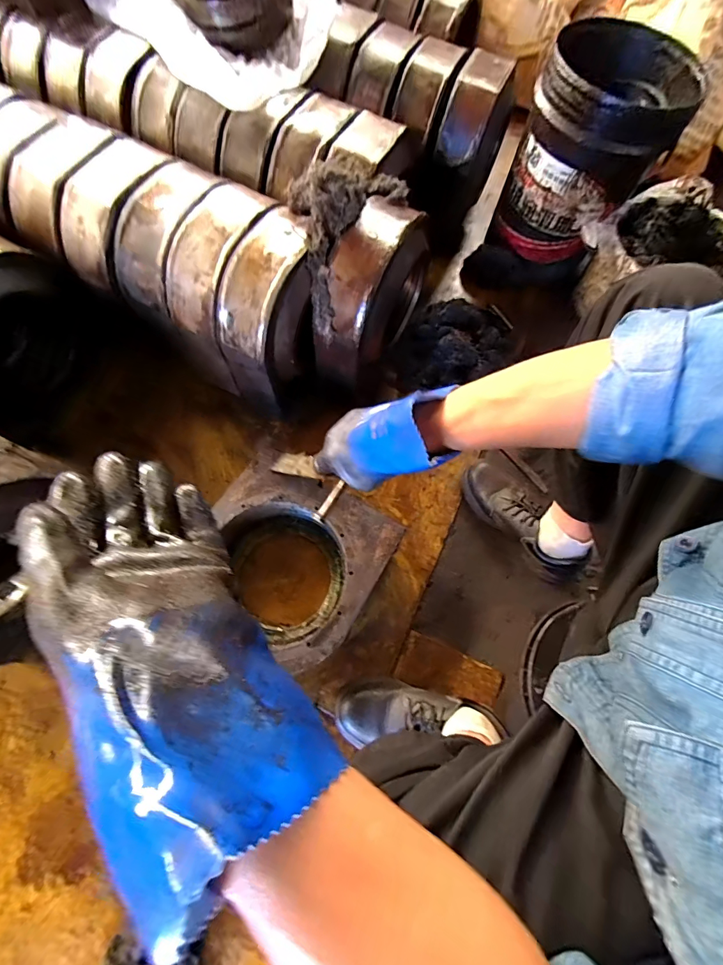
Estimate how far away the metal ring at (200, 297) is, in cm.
73.4
